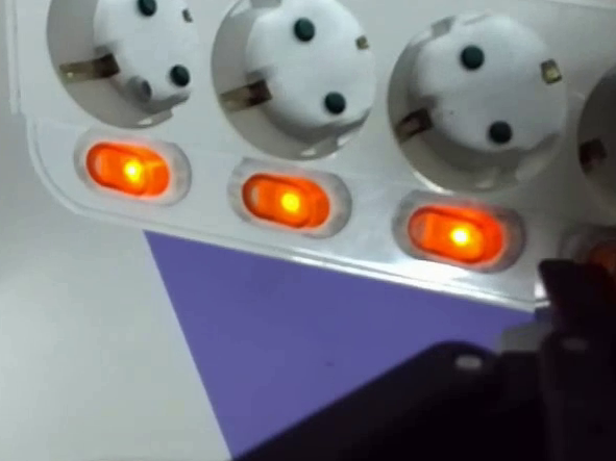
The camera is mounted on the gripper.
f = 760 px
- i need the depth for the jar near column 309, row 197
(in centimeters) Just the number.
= Not in this picture
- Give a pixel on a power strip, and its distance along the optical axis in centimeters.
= column 562, row 175, 16.0 centimeters
